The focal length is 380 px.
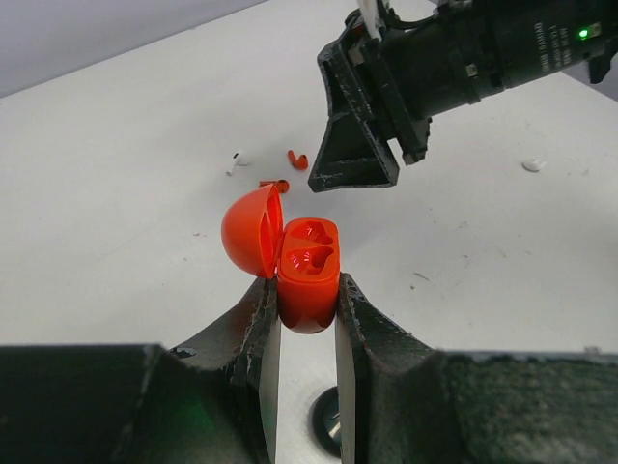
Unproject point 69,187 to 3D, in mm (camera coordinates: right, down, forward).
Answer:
(-237, -48, 370)

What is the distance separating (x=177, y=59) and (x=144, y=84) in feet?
0.216

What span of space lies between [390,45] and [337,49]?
1.49 inches

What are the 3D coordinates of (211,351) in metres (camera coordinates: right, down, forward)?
(-0.019, 0.023, 0.074)

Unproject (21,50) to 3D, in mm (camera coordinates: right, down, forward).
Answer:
(-329, -211, 428)

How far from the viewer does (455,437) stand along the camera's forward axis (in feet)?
0.097

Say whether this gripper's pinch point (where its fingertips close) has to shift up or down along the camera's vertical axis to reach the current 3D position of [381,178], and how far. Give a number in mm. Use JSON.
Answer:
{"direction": "up", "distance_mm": 59}

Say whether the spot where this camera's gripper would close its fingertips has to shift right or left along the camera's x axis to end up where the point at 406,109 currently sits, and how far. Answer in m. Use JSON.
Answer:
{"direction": "right", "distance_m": 0.060}

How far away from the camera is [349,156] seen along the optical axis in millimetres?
275

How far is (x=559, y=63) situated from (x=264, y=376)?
225 millimetres

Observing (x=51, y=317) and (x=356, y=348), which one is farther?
(x=51, y=317)

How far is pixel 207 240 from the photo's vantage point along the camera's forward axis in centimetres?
35.6

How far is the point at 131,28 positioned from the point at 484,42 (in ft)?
1.570

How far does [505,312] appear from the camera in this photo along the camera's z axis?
1.155 ft

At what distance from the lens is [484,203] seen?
425mm

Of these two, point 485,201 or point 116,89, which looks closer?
point 485,201

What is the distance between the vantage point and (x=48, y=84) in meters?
0.443

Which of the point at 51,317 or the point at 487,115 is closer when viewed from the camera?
the point at 51,317

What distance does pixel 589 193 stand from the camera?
454 mm

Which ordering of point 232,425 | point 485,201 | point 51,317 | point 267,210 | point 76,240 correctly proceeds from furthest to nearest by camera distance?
point 485,201
point 76,240
point 51,317
point 267,210
point 232,425

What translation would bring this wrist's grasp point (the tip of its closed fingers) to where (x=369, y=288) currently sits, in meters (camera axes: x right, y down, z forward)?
(0.055, 0.030, 0.199)

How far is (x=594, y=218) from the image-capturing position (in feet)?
1.422

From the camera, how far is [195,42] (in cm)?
52.5

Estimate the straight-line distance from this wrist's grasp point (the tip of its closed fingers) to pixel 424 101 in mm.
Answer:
153

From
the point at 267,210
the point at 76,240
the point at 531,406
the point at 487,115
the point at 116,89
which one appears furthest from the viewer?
the point at 487,115

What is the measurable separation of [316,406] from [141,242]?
0.692 feet

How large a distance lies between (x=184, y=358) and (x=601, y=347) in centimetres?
40.9
